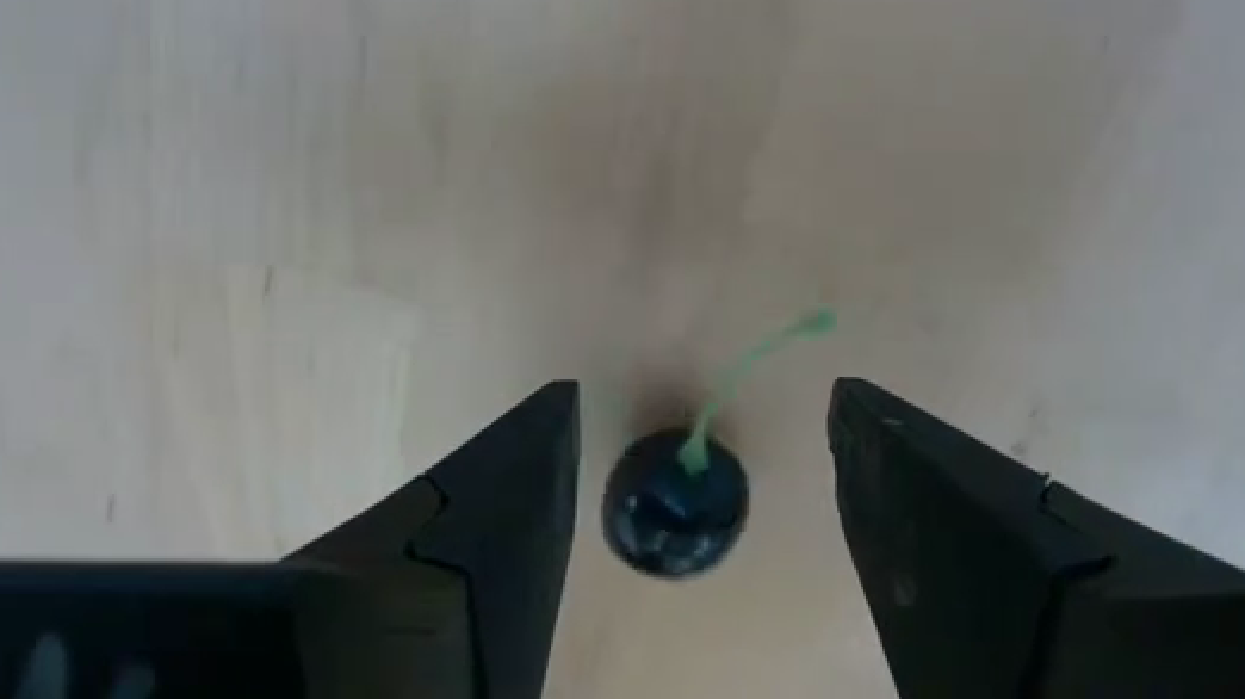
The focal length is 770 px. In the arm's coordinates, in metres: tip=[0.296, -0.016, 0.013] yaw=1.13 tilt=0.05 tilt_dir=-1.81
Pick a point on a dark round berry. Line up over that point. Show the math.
Dark round berry: pixel (678, 509)
Where the gripper would land: (681, 331)
Gap right in the picture ≈ 0.000 m
Gap up in the picture ≈ -0.023 m
Picture right, in the arm's axes = (cos(yaw), sin(yaw)) = (cos(1.13), sin(1.13)) = (0.427, 0.904)
Picture up, in the arm's axes = (-sin(yaw), cos(yaw)) = (-0.904, 0.427)
Move = gap right × picture right + gap up × picture up = 0.000 × (0.427, 0.904) + (-0.023) × (-0.904, 0.427) = (0.021, -0.010) m
New position = tip + move = (0.296, -0.016) + (0.021, -0.010) = (0.317, -0.026) m
Length of the move = √(0.021² + (-0.010)²) = 0.023 m
Already lined up (within 0.02 m)? 0.023 ≥ 0.02, so no
